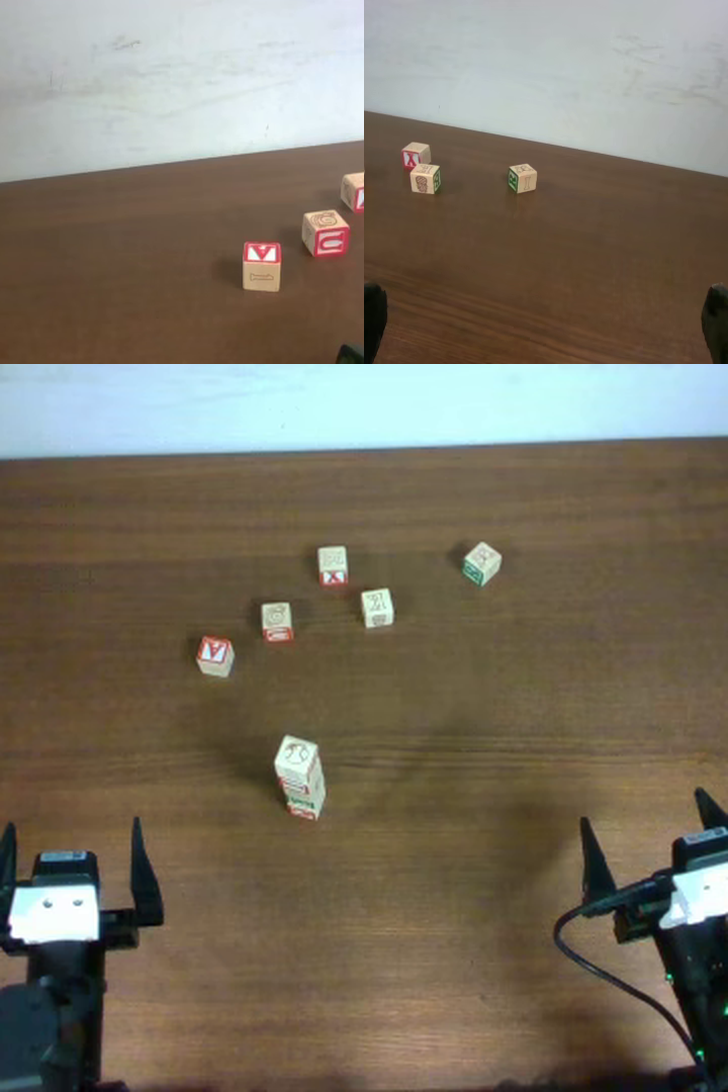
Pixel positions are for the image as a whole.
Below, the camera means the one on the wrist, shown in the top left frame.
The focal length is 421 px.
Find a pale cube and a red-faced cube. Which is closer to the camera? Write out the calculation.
Pale cube: pixel (363, 192), depth ≈ 43.2 cm
Red-faced cube: pixel (262, 265), depth ≈ 34.7 cm
Depths: 34.7 < 43.2
Closer to the camera: red-faced cube
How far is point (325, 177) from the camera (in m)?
0.523
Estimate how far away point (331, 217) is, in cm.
38.7
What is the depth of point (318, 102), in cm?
58.1
